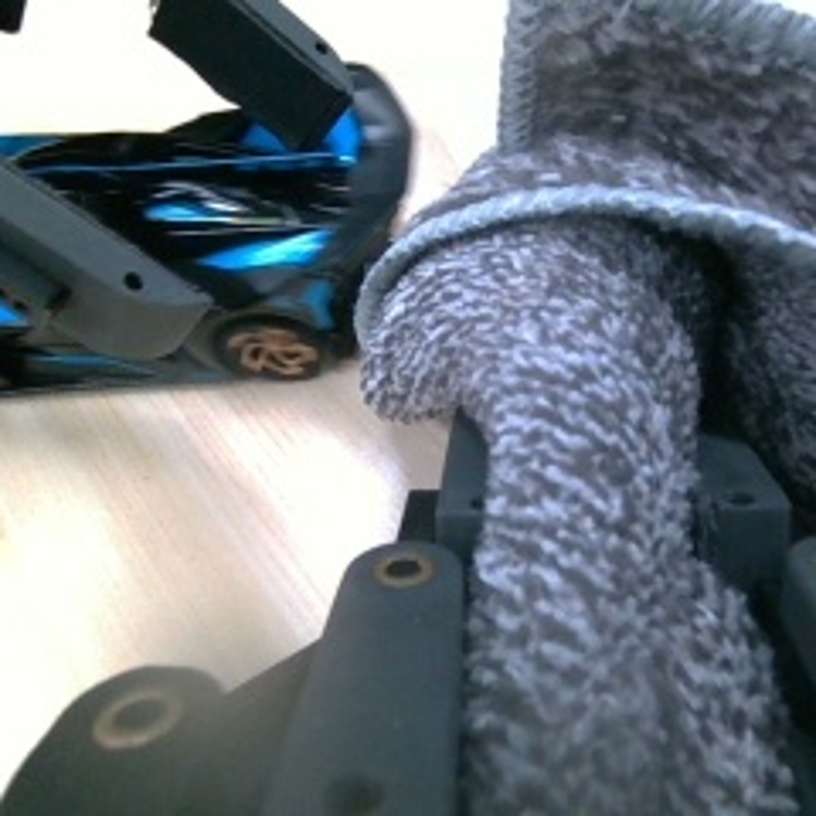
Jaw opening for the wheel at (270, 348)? 2.1 cm
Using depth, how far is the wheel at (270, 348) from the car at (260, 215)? 2.8 cm
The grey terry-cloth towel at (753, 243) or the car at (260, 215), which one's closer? the grey terry-cloth towel
